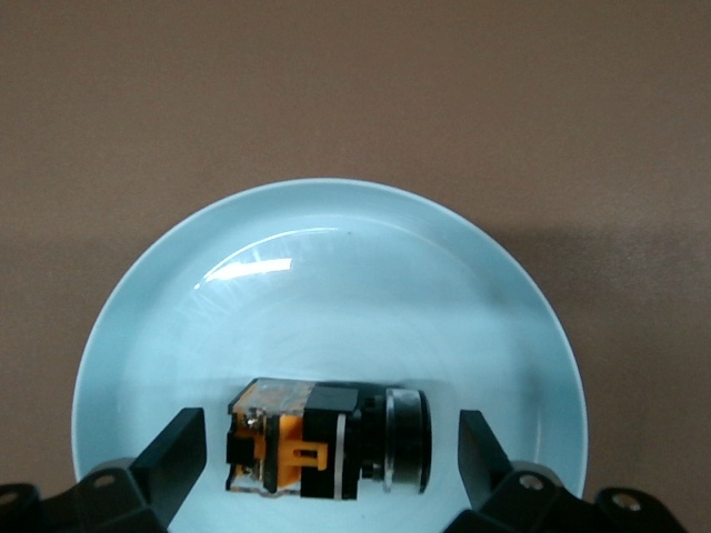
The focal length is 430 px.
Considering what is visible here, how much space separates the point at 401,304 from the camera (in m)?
0.165

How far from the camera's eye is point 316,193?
0.157 meters

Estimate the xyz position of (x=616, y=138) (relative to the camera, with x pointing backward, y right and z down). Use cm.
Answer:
(-16.6, 10.0, -5.2)

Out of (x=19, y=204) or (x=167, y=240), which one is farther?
(x=19, y=204)

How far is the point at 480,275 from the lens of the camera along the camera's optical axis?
15.8 cm

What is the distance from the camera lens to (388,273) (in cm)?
16.5

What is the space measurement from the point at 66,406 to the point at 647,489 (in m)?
0.237

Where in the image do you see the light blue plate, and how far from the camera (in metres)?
[332, 279], 0.166 metres

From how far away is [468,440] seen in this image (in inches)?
5.47

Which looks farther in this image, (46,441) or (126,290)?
(46,441)

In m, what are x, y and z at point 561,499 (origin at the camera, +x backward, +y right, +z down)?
(-0.101, 0.048, 0.054)

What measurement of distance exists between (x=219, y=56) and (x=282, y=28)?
1.09 inches

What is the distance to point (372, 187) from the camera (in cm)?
15.2

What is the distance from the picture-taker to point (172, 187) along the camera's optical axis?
173mm

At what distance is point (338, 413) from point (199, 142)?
0.388 feet

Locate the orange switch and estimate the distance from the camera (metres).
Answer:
(328, 440), 0.138 metres

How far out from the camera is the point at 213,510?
0.561ft
